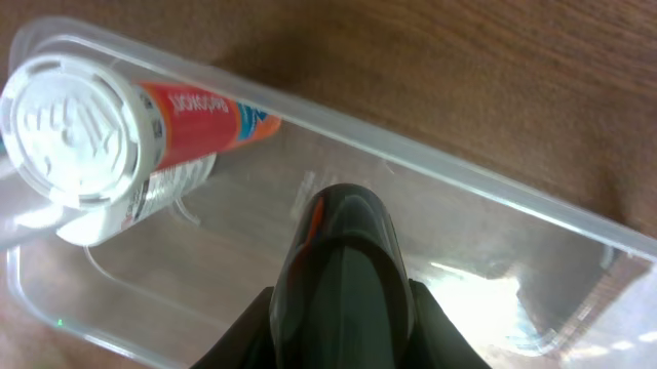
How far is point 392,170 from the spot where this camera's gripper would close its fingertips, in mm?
131

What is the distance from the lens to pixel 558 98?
0.187 metres

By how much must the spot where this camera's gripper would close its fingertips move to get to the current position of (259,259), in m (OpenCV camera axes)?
(-0.048, 0.021, 0.149)

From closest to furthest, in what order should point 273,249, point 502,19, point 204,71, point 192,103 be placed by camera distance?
1. point 192,103
2. point 502,19
3. point 204,71
4. point 273,249

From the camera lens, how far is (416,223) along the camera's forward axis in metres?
0.219

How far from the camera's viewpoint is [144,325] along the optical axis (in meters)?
0.278

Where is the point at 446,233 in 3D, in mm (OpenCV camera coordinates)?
(79, 33, 219)

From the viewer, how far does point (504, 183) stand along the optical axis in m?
0.204

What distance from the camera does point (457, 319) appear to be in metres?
0.237

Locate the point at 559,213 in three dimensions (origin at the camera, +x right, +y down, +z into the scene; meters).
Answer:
(0.146, 0.019, 0.205)

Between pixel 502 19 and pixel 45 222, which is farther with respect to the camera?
pixel 502 19

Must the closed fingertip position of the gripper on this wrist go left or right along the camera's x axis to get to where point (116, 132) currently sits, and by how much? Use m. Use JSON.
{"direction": "left", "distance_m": 0.047}

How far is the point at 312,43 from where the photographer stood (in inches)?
7.64

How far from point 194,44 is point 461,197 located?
19.1 centimetres

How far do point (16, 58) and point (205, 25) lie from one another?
0.136 m

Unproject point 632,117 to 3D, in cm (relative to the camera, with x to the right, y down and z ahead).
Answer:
(17.2, -3.7, 18.5)

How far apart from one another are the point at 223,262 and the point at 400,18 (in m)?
0.202

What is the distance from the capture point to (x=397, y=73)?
0.193m

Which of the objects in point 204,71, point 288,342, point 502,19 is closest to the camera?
point 288,342

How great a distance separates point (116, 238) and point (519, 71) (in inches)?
11.70

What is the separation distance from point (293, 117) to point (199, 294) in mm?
160

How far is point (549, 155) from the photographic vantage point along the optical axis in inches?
7.73

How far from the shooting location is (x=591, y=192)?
20.0cm

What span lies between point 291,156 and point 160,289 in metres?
0.157

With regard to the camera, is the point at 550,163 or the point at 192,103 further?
the point at 550,163

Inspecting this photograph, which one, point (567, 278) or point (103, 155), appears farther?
point (567, 278)

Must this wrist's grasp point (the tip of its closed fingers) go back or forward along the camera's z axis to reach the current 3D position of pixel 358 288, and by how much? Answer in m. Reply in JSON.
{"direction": "back", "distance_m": 0.026}
